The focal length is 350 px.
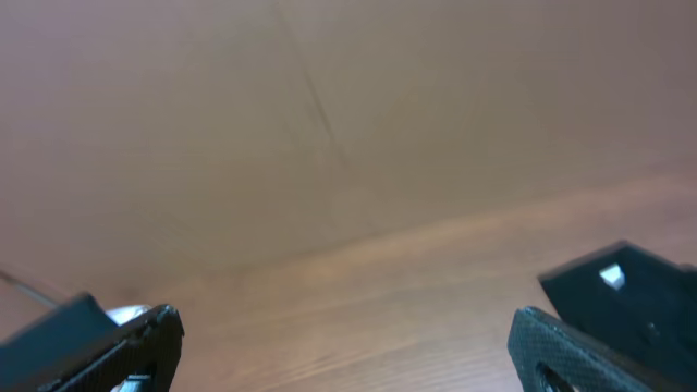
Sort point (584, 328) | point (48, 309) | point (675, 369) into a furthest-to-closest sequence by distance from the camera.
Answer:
1. point (48, 309)
2. point (584, 328)
3. point (675, 369)

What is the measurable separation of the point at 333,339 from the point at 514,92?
49.6 centimetres

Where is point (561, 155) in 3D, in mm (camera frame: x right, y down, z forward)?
(380, -69, 617)

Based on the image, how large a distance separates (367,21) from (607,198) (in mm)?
511

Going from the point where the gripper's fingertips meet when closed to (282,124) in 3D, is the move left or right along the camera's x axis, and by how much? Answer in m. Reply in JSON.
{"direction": "left", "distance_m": 0.104}

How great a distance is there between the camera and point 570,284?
1.695 feet

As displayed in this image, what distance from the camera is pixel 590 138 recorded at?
595mm

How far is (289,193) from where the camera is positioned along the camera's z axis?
680mm

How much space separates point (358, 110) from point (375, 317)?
0.347m

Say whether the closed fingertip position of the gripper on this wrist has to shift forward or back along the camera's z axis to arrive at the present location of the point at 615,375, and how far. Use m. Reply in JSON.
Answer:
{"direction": "back", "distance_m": 0.035}

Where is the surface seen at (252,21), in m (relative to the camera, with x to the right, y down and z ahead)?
(-0.130, -0.241, 0.489)

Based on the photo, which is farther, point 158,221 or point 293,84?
point 158,221

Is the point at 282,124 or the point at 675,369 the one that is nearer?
the point at 675,369

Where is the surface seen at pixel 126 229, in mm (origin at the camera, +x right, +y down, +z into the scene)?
(-467, 74, 749)

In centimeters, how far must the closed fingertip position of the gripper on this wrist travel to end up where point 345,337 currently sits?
53.7

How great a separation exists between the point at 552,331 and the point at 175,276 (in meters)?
0.910

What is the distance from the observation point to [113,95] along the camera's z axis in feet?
1.835

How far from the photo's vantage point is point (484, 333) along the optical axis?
511mm

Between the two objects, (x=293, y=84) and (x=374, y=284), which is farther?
(x=374, y=284)

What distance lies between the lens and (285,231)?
0.747 meters

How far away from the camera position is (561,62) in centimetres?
51.8

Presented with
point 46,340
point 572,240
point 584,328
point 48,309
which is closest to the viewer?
point 584,328

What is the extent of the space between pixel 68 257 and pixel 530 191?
1020 mm

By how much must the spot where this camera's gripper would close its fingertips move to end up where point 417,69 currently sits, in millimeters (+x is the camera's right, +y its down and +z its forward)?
(109, -223, 434)

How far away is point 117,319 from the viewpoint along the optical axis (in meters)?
0.721

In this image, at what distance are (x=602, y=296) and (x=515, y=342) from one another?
50.8 centimetres

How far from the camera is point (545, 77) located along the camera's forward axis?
0.532 meters
